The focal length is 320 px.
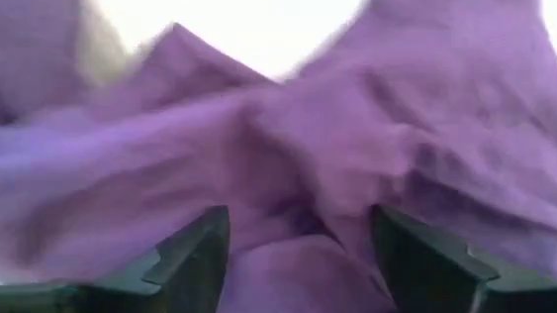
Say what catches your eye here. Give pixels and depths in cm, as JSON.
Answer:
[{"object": "purple towel", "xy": [347, 152], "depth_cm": 11.2}]

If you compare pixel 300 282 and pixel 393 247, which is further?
pixel 300 282

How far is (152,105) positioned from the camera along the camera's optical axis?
12.5cm

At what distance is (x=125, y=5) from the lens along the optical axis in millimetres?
125

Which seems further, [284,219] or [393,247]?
[284,219]

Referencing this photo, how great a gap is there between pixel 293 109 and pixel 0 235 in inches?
4.57

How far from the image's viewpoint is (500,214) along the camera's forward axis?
0.371ft

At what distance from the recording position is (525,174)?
11.9 cm

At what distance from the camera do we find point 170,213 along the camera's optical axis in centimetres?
11.6

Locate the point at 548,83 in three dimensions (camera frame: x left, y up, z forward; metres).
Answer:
(-0.099, 0.027, 0.118)

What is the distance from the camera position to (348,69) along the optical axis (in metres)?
0.118

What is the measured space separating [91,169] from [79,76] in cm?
4.8

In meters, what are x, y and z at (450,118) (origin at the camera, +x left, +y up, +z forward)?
(-0.064, 0.014, 0.119)

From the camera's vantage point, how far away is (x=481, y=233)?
0.113 m

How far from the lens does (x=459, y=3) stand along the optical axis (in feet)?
0.382

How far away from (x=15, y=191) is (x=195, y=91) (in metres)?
0.073

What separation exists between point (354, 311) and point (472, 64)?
98 mm

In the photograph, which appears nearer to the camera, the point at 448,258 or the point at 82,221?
the point at 448,258
